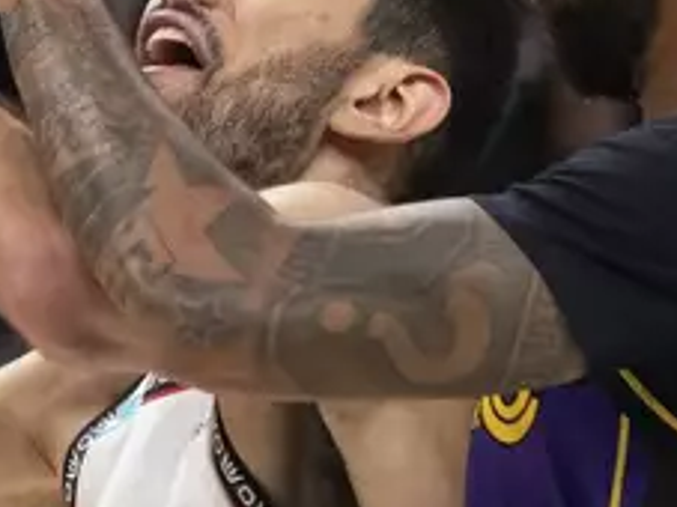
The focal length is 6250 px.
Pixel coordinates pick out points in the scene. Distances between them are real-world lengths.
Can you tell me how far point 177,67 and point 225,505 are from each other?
673 millimetres

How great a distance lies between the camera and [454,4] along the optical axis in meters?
7.66

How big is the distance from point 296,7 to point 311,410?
0.68m

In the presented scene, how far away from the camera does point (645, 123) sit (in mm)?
6231

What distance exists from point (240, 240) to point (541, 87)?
11.8 m

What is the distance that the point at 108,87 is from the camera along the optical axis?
5.97m

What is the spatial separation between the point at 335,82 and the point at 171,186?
1561mm

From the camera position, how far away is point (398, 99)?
743 cm

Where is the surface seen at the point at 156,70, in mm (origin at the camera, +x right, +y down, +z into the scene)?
(-219, -221, 7518)

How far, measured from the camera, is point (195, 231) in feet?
19.2

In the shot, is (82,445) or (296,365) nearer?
(296,365)

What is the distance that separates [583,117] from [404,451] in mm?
11010

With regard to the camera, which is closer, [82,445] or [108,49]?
[108,49]

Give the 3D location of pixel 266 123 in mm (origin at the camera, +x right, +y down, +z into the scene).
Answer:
(-84, -153, 7350)

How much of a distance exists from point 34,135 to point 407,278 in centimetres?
45

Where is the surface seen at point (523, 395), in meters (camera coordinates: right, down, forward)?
(0.19, 0.15, 6.45)

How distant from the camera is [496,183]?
1683 centimetres

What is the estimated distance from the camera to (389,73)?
294 inches

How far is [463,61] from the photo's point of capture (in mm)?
7643

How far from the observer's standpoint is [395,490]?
6.67 metres
